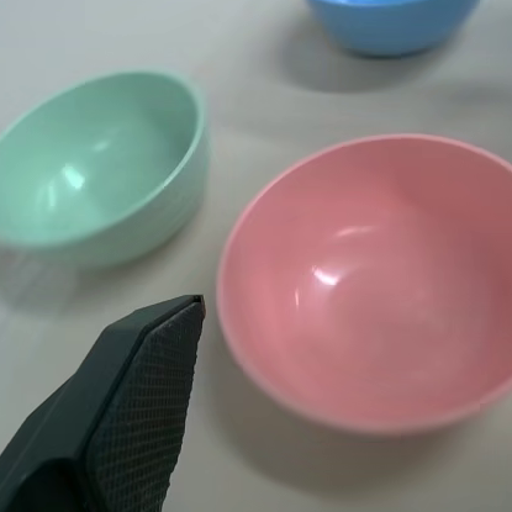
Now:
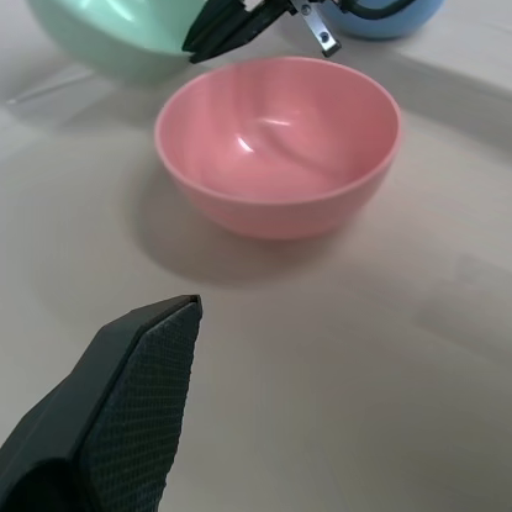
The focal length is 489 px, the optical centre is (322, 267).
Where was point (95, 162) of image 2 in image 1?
hidden
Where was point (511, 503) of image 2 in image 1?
out of view
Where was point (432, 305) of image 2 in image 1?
out of view
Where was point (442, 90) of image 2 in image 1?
out of view
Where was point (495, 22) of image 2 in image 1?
out of view
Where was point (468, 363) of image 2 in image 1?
out of view
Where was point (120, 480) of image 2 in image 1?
on the gripper
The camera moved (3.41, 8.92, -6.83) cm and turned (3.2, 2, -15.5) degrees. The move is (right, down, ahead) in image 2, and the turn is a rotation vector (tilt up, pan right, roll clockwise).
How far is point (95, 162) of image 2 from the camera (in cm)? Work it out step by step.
Match in image 1: hidden, so can't triangulate
Estimated depth ~ 31.0 cm
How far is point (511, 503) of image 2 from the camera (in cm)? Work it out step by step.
Match in image 1: out of view, so can't triangulate
Estimated depth ~ 18.8 cm
